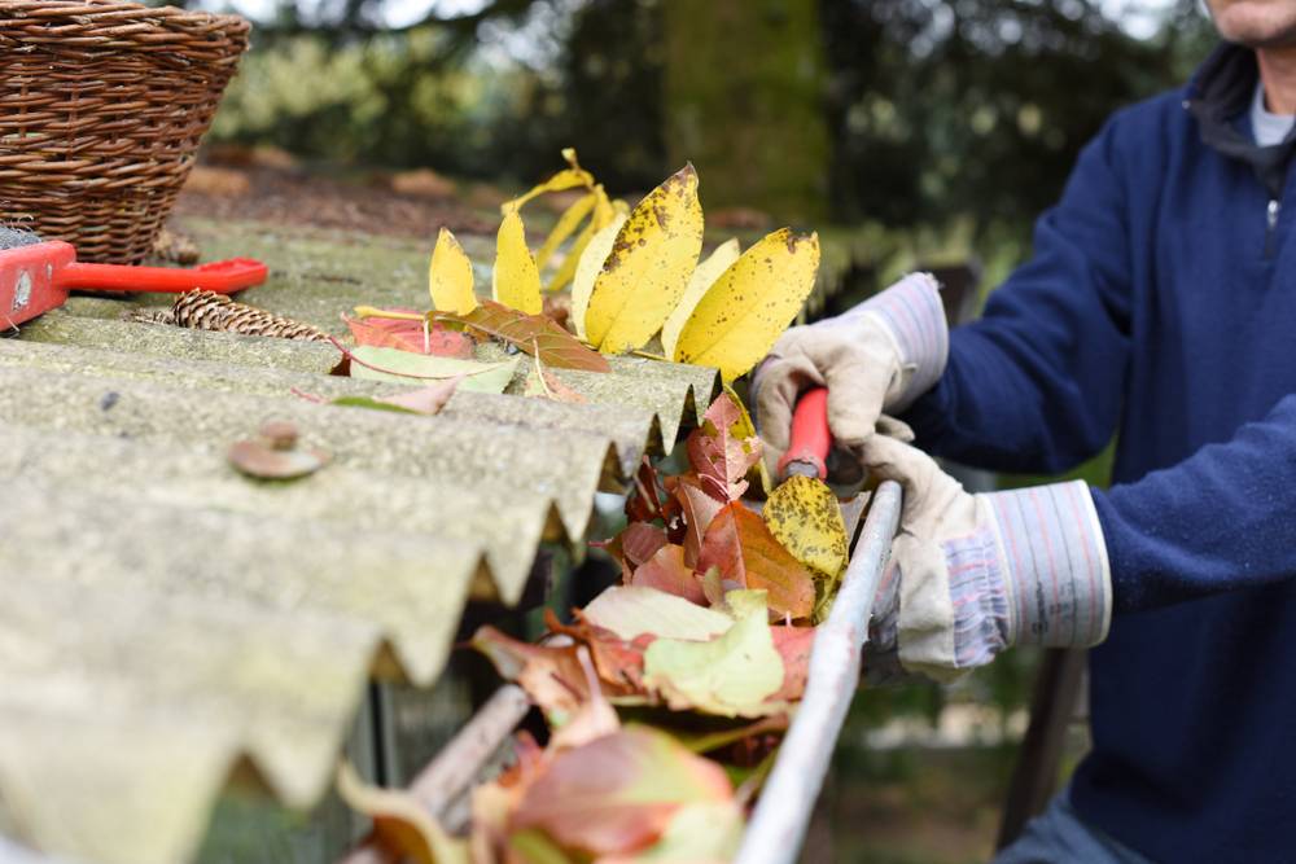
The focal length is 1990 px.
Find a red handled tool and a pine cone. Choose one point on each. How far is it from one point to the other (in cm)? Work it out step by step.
Red handled tool: at (809, 437), depth ≈ 140.4 cm
Pine cone: at (237, 318), depth ≈ 135.7 cm
Gap in the image plane ≈ 40.2 cm
Depth gap = 140.4 − 135.7 = 4.7 cm
Distance = √(gap in the image plane² + depth gap²) = √(40.2² + 4.7²) = 40.5 cm
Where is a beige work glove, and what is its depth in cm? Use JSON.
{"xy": [984, 569], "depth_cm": 135.8}
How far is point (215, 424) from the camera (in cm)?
110.5
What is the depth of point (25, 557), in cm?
95.1
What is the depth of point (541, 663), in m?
1.052
